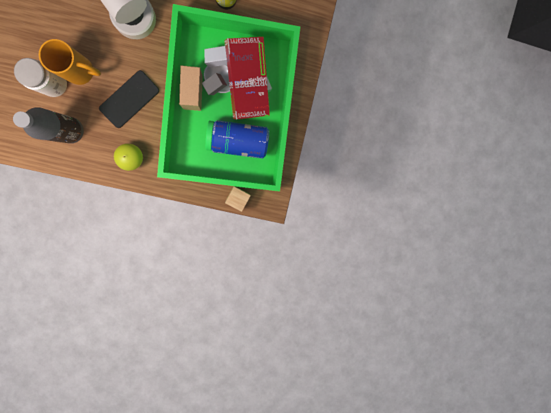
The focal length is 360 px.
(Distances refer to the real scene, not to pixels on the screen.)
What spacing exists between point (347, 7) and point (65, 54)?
120.4cm

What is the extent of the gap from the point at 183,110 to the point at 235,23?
24.7 centimetres

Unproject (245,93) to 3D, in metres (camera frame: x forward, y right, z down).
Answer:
(0.856, -0.071, -0.269)

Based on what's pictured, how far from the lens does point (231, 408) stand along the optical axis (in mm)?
1724

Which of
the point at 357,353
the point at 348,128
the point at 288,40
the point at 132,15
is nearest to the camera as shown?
the point at 132,15

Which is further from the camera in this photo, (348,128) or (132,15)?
(348,128)

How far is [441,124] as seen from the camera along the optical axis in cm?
169.1

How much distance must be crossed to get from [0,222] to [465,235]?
2101mm

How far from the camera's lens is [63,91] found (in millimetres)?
879

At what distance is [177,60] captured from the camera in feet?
2.92

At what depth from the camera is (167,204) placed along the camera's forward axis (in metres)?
1.58

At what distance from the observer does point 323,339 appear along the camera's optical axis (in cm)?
174.1

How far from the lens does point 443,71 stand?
5.459ft

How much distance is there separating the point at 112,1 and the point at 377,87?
3.957 ft

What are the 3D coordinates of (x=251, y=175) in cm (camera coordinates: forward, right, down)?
(96.5, -6.5, -8.2)

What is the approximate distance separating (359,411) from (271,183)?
4.729 feet

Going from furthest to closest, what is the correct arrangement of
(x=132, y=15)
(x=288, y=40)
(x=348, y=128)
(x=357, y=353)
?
1. (x=357, y=353)
2. (x=348, y=128)
3. (x=288, y=40)
4. (x=132, y=15)

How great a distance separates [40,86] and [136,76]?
0.688 ft

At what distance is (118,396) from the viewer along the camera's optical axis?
1.65 m

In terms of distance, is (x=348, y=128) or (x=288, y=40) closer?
(x=288, y=40)

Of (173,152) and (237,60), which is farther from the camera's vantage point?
(173,152)

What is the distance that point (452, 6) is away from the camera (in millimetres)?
1635

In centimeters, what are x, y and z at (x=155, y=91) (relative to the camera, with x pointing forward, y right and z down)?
(90.8, -30.3, -28.9)
